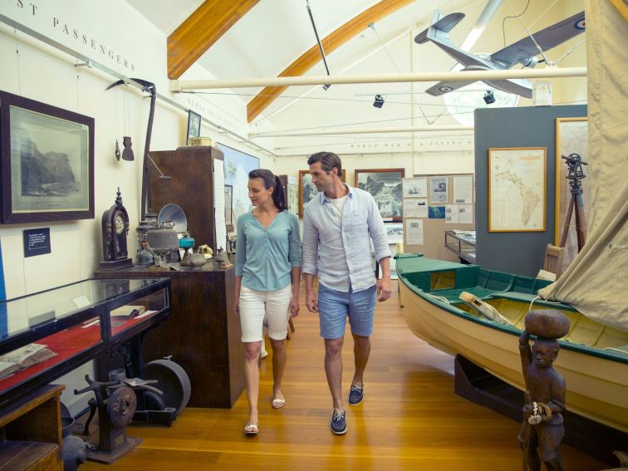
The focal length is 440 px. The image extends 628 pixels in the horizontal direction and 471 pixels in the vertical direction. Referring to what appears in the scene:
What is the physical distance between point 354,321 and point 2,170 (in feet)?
7.21

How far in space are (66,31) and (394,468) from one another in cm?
343

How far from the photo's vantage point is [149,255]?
3.34m

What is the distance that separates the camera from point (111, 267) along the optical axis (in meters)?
3.20

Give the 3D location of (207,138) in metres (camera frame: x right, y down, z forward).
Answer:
(-1.01, -0.92, 4.13)

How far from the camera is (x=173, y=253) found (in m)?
3.49

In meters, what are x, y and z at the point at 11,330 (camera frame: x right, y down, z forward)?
(-1.18, 0.37, 1.71)

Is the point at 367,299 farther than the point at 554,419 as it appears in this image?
Yes

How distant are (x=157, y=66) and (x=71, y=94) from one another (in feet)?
4.94

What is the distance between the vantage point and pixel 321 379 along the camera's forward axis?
361 cm

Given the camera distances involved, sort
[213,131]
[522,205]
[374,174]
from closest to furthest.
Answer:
[522,205] → [213,131] → [374,174]

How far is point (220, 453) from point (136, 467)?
0.45 m

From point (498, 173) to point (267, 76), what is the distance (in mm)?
4266

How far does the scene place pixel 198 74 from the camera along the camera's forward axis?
554 cm

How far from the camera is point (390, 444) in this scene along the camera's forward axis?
2.60 metres

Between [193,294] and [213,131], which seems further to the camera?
[213,131]

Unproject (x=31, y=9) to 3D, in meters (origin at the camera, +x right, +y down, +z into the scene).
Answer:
(-1.71, -1.36, 2.65)

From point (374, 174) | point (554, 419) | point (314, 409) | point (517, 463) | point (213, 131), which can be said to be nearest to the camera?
point (554, 419)

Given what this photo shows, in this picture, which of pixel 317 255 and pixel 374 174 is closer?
pixel 317 255

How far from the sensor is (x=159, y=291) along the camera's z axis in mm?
3021

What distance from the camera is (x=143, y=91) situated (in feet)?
13.2

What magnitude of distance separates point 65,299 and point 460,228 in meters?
6.07

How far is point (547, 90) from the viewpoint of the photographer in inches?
202
